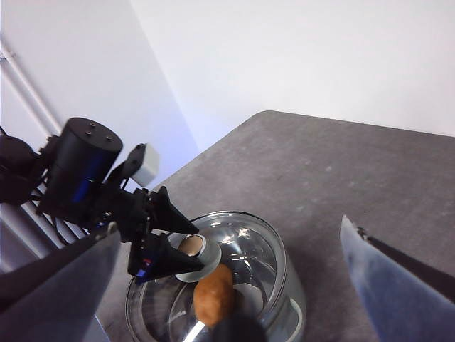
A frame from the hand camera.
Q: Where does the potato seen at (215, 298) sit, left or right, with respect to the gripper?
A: left
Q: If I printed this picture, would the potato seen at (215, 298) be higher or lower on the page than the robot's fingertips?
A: lower
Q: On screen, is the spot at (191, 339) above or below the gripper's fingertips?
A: below
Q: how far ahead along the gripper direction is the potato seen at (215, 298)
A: about 25 cm
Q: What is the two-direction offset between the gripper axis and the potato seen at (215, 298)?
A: left 3 cm; down 26 cm
